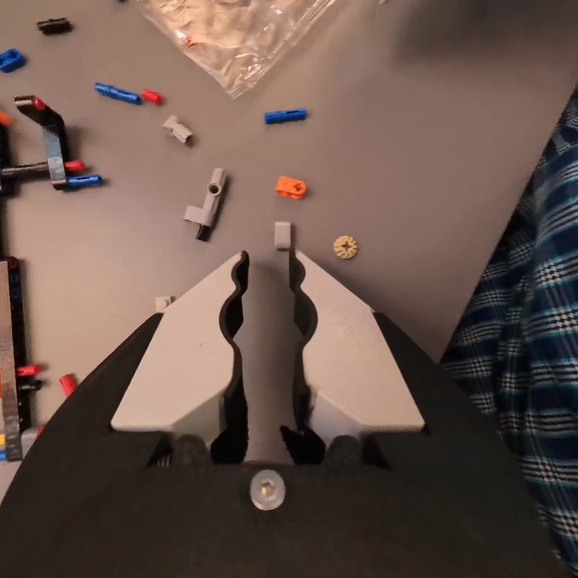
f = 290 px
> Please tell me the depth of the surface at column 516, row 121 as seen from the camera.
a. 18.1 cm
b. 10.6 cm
a
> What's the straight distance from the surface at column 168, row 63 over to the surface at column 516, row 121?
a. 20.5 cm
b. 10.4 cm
a
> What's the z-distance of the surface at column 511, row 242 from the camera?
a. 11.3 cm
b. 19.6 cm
b
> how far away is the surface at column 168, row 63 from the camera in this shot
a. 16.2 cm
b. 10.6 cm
a
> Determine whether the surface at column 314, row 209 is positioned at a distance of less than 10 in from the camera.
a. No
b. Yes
b
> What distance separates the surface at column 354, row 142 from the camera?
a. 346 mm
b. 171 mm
b
